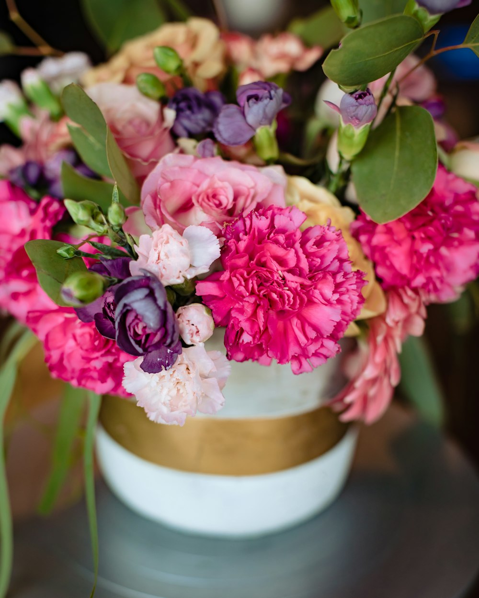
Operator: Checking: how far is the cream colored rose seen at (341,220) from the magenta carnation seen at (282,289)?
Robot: 0.065 m.
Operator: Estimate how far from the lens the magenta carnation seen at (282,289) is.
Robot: 0.351 m.
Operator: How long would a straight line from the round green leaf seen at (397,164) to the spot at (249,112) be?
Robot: 0.070 m.
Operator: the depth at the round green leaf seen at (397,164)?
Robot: 0.394 m.
